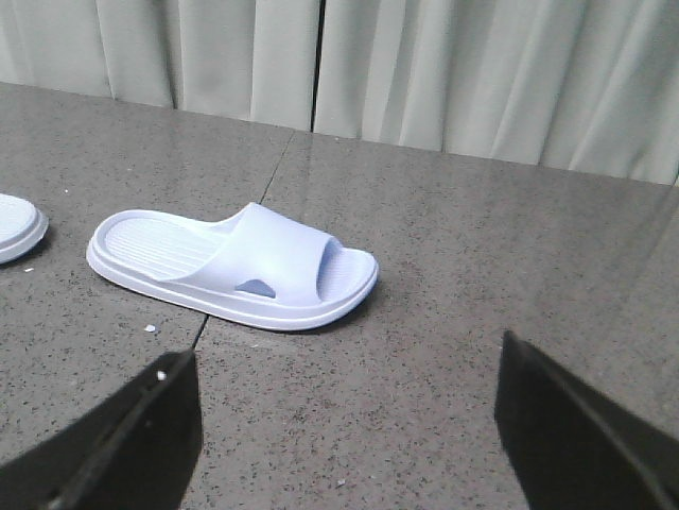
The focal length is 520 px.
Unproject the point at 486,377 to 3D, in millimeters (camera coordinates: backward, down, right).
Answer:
(-391, 100, 112)

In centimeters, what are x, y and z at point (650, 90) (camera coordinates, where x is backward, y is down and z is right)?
(-69.2, -19.9, 41.3)

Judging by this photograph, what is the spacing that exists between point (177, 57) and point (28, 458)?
734 millimetres

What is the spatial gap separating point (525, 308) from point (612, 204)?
295mm

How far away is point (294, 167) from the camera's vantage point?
65.1 cm

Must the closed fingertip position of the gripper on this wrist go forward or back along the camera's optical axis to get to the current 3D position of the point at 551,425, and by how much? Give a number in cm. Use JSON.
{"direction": "back", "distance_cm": 2.6}

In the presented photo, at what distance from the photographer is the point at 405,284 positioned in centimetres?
47.6

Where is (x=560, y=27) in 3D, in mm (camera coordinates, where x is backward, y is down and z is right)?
(-645, -264, 275)

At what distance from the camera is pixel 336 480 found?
308 mm

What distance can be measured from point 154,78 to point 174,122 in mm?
75

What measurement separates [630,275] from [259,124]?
1.662 feet

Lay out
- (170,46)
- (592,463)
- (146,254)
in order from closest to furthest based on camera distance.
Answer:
(592,463) → (146,254) → (170,46)

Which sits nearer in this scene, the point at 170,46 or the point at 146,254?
the point at 146,254

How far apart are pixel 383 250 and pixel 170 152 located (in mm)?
303

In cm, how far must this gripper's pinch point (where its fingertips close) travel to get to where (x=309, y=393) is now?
25.4

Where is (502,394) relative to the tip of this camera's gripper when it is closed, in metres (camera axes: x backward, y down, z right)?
(0.005, 0.000, 0.032)

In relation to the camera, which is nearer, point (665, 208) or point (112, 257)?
point (112, 257)

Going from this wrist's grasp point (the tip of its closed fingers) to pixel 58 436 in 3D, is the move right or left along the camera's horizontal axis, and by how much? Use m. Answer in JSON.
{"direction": "left", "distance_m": 0.045}

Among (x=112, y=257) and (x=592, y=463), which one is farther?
(x=112, y=257)

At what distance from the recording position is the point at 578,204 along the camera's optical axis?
66.0 cm

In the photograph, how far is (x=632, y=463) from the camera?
0.225 ft

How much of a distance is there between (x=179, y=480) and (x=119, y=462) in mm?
28

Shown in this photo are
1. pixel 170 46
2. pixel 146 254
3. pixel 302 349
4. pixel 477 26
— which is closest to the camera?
pixel 302 349

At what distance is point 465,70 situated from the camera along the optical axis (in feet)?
2.30

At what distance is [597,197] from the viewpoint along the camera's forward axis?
0.69 metres

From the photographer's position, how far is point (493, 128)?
0.73 meters

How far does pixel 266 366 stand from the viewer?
14.78 inches
